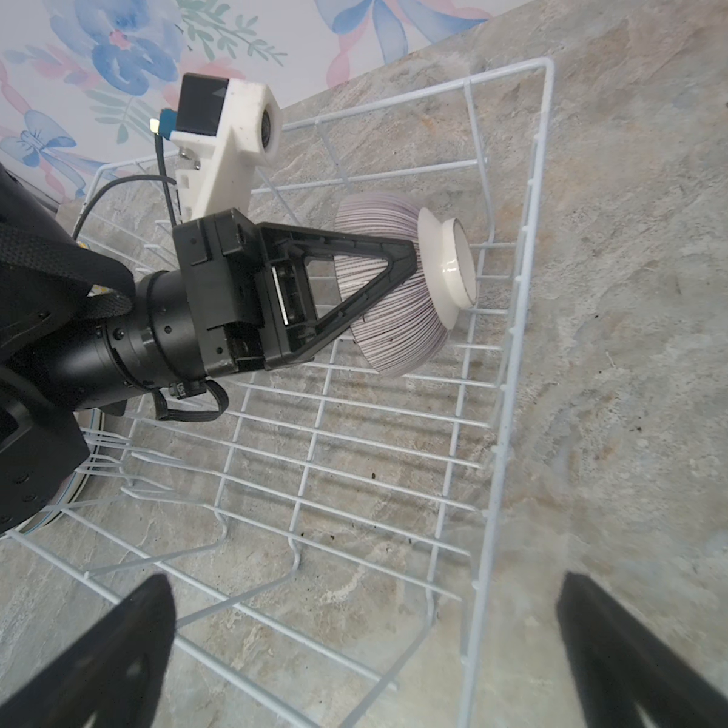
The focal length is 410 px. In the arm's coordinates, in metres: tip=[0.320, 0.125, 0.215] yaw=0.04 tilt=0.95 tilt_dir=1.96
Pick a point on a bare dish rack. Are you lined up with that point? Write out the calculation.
Bare dish rack: at (359, 456)
Going straight down, the gripper lands at: (498, 565)
Gap right in the picture ≈ -0.098 m
Gap up in the picture ≈ 0.075 m
Picture right, in the arm's axes = (cos(yaw), sin(yaw)) = (cos(0.04), sin(0.04)) = (0.999, 0.040)
Picture up, in the arm's axes = (-sin(yaw), cos(yaw)) = (-0.040, 0.999)
Move = gap right · picture right + gap up · picture up = -0.098 · (0.999, 0.040) + 0.075 · (-0.040, 0.999) = (-0.101, 0.071) m
Goal = tip + move = (0.320, 0.125) + (-0.101, 0.071) = (0.219, 0.196) m
Length of the move = √((-0.101)² + 0.071²) = 0.123 m
Lined up (within 0.02 m)? 0.123 ≥ 0.02, so no
